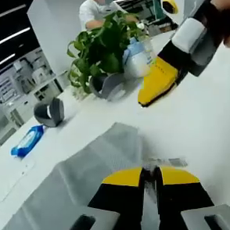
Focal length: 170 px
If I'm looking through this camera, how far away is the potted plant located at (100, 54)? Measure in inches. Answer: Roughly 23.6 in
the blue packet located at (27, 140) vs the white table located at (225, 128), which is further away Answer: The blue packet
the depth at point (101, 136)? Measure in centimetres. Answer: Roughly 41.5 cm
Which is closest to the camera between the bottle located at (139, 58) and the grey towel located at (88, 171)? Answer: The grey towel
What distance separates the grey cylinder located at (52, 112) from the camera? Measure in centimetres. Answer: Roughly 60.1 cm
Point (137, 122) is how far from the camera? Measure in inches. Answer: Roughly 15.7 in
